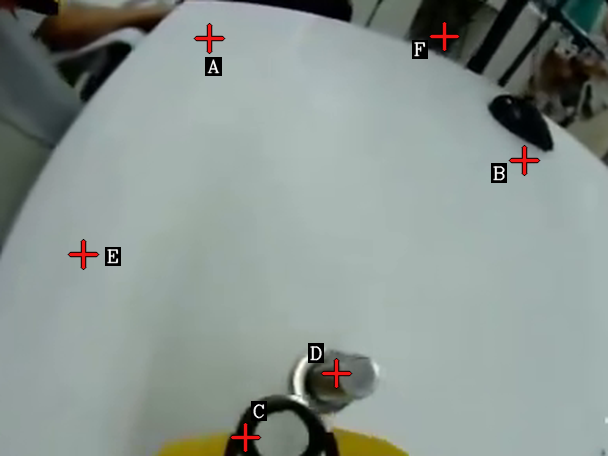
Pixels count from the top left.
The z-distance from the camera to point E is 7.2 inches.
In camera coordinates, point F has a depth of 62.0 inches.
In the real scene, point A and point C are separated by 14.6 inches, point to point.
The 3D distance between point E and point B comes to 17.1 inches.
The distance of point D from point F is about 80.7 inches.
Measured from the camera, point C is 4.1 inches away.
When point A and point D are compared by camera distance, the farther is point A.
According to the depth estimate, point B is 12.7 inches from the camera.
